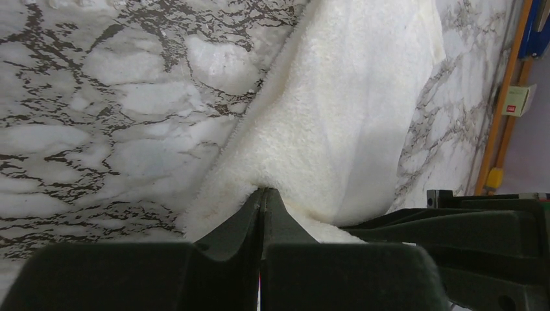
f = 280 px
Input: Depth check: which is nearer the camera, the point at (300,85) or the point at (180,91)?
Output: That would be the point at (180,91).
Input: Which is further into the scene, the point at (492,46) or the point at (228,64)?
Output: The point at (492,46) is the more distant one.
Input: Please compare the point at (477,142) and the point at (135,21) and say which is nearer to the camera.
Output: The point at (135,21), by the look of it.
